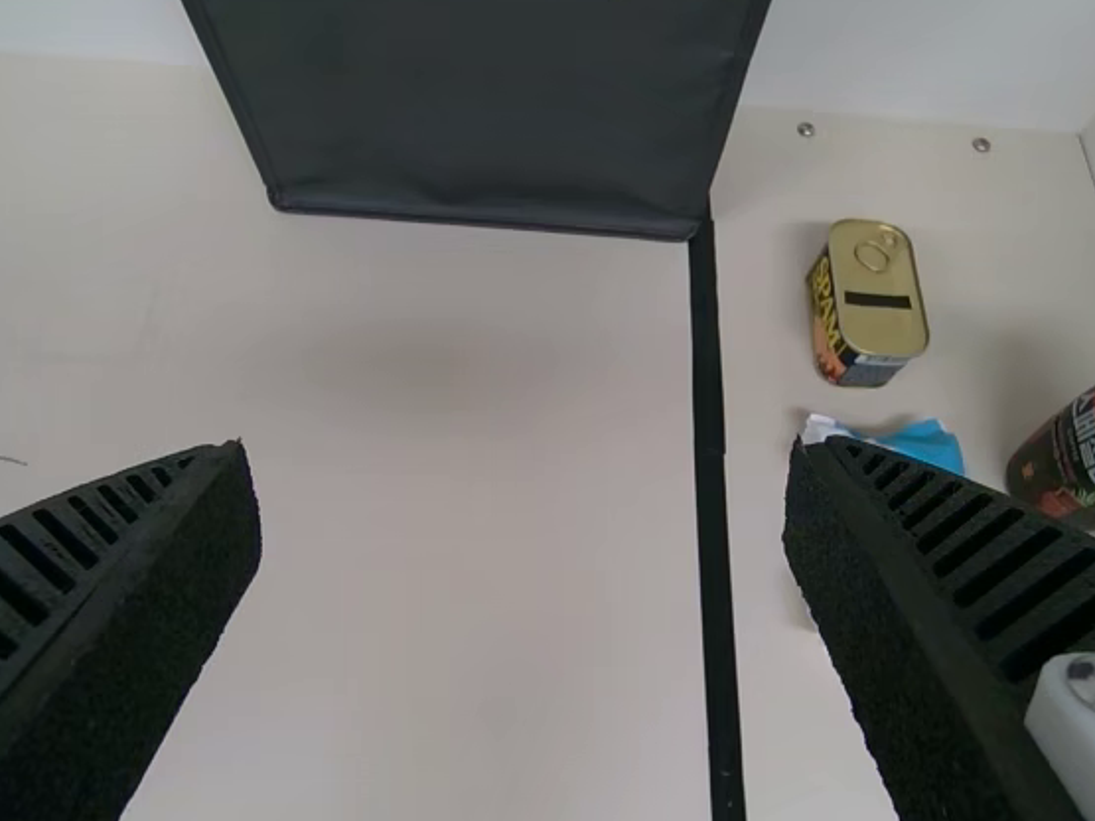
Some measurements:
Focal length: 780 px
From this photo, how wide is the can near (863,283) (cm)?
6.5 cm

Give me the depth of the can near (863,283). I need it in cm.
48.1 cm

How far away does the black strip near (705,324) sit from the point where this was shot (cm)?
51.0 cm

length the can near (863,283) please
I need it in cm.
11.0 cm

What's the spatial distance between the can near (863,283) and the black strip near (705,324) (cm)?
10.1 cm

